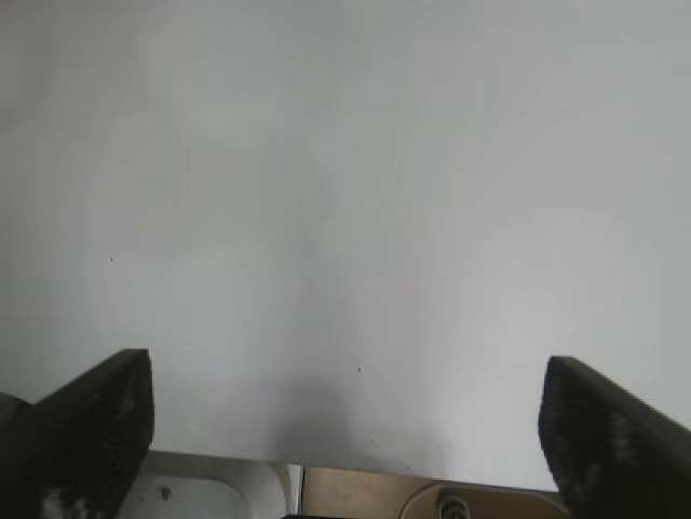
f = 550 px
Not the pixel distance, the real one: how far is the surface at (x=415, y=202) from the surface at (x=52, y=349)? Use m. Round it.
0.20 m
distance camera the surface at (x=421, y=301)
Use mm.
281 mm
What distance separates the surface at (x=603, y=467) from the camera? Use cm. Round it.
10 cm
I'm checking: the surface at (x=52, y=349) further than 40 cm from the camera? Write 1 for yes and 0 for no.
0
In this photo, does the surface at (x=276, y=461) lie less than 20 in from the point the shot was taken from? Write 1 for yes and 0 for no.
1
